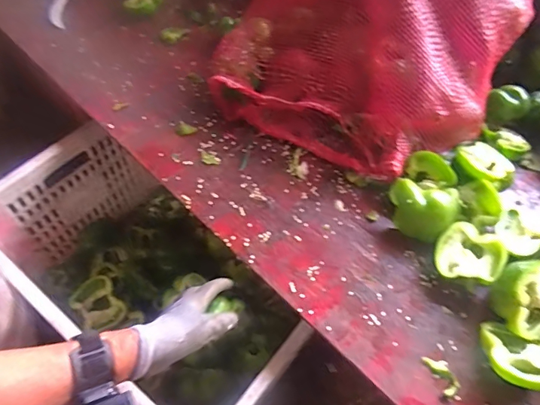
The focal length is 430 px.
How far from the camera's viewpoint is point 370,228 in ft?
1.98

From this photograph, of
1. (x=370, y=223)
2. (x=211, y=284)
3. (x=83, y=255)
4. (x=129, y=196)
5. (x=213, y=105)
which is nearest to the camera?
(x=211, y=284)

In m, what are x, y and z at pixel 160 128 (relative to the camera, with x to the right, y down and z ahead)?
(-0.169, -0.116, 0.676)

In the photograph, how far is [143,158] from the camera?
64.7 cm

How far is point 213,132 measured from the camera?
2.224 feet

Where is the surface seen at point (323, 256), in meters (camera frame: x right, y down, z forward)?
(0.071, 0.070, 0.570)

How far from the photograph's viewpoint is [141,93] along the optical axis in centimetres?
71.2

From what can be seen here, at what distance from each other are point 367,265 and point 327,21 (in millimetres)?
390

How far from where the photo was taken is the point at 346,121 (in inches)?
27.10

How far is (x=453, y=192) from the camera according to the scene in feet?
1.86

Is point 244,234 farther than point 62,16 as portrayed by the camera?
No

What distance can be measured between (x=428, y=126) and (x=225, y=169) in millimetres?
293

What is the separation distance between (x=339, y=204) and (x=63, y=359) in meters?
0.38

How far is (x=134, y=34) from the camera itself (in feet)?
2.81

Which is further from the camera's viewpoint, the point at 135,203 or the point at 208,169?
the point at 135,203

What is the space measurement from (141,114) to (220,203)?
0.21 m

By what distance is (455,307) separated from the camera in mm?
545

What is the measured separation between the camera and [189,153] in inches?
25.57

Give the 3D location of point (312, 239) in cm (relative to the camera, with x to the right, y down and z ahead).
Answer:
(5.7, 4.9, 58.3)

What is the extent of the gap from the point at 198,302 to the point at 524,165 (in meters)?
0.56

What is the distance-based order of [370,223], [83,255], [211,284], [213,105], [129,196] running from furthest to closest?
[129,196], [83,255], [213,105], [370,223], [211,284]

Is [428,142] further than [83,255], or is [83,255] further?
[83,255]

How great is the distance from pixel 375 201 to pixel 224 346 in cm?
34.0
